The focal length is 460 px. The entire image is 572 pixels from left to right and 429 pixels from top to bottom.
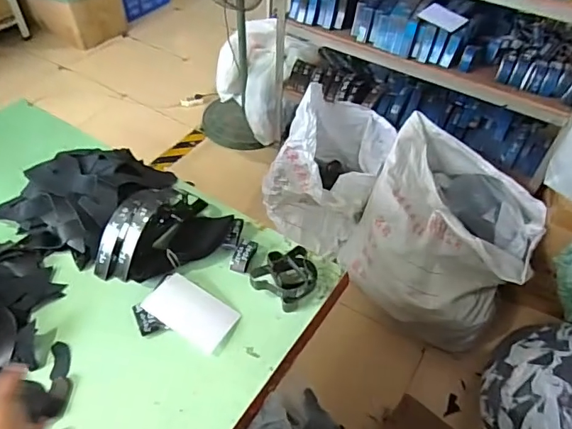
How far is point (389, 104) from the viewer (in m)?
1.700

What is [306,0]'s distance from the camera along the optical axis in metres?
1.623

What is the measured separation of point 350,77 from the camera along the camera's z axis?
1.826 m

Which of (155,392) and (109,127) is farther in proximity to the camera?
(109,127)

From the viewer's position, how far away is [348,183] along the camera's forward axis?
1.668 meters

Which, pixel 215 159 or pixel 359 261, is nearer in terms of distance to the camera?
pixel 359 261

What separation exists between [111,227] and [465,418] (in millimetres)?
1246

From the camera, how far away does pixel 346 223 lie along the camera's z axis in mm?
1764

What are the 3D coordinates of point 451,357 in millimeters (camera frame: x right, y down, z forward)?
(578, 502, 1566)

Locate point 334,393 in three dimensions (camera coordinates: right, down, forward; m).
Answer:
(0.155, 0.569, 1.425)

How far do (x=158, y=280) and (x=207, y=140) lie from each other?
4.823ft

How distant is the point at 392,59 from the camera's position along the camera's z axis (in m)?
1.547

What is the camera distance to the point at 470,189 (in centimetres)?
155.5

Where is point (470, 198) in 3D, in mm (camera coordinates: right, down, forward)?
(626, -52, 1531)

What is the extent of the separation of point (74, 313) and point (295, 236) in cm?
105.0

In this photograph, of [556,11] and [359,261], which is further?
[359,261]

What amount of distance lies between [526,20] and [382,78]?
1.773 feet

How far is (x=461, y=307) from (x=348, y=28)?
1003mm

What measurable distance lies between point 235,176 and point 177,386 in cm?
138.8

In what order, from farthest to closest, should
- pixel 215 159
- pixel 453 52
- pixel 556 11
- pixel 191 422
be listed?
pixel 215 159 > pixel 453 52 > pixel 556 11 > pixel 191 422

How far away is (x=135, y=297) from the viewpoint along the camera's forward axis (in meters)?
0.857

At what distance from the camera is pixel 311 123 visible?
1.501 metres

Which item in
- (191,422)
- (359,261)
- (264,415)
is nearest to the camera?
(191,422)
